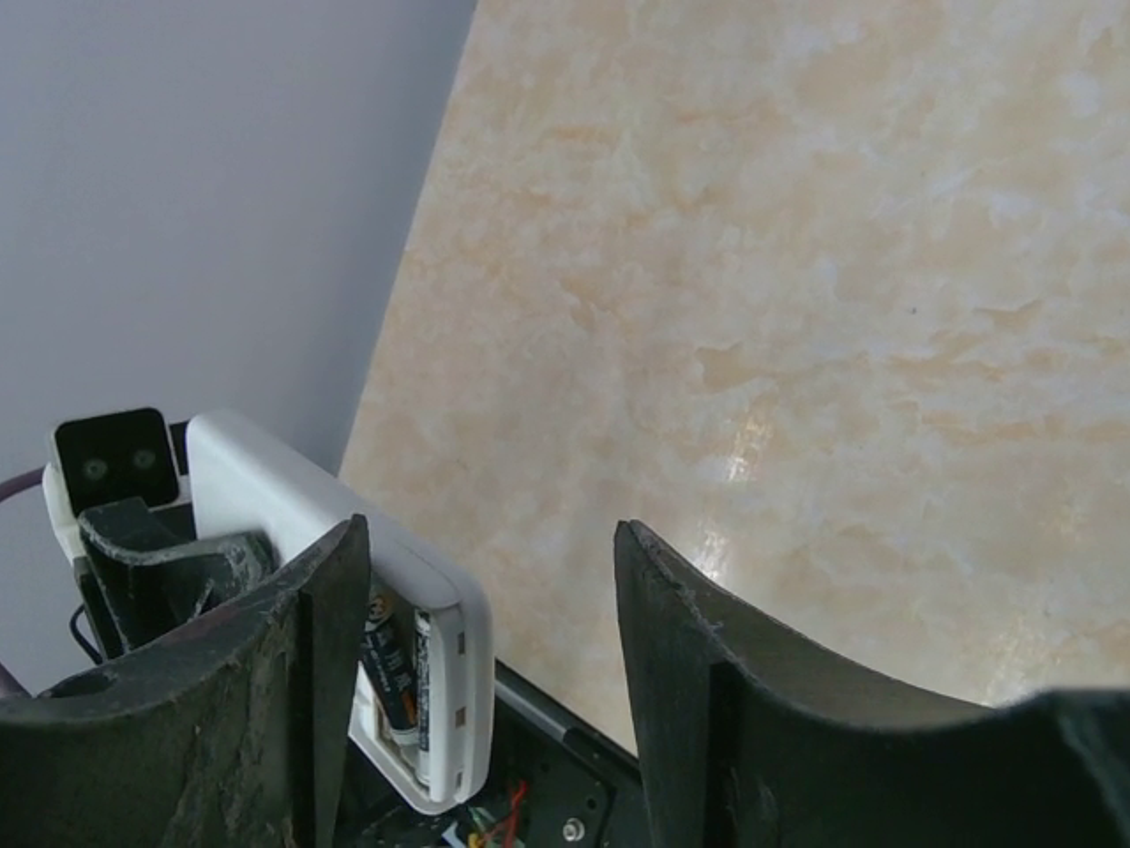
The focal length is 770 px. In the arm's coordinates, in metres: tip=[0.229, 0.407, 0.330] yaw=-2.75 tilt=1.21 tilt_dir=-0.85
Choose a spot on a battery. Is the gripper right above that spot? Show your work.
Battery: pixel (384, 658)
Where the gripper would land: (907, 573)
Offset right in the picture: about -0.023 m
Offset up in the picture: about -0.024 m
Picture right, in the arm's axes = (cos(yaw), sin(yaw)) = (cos(-2.75), sin(-2.75)) = (-0.924, -0.382)
Picture up, in the arm's axes = (-sin(yaw), cos(yaw)) = (0.382, -0.924)
Move = offset right * picture right + offset up * picture up = -0.023 * (-0.924, -0.382) + (-0.024) * (0.382, -0.924) = (0.012, 0.031) m
Goal = tip + move = (0.229, 0.407) + (0.012, 0.031) = (0.241, 0.438) m
Length of the move = sqrt(0.012^2 + 0.031^2) = 0.033 m
Lined up (within 0.02 m)? 0.033 >= 0.02, so no
